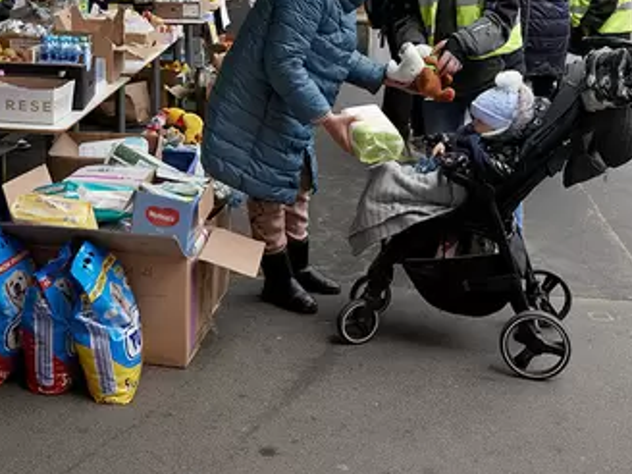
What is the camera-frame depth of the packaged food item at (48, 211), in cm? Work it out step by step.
Edge pixels: (9, 208), (97, 221)
Real size across the line of sight ≈ 31.4 cm
Size in pixels = √((97 - 9)² + (221 - 208)²) = 89 px
Focal length ≈ 1050 px
Depth = focal length × real size / size in pixels = 1050 × 31.4 / 89 = 370.4 cm
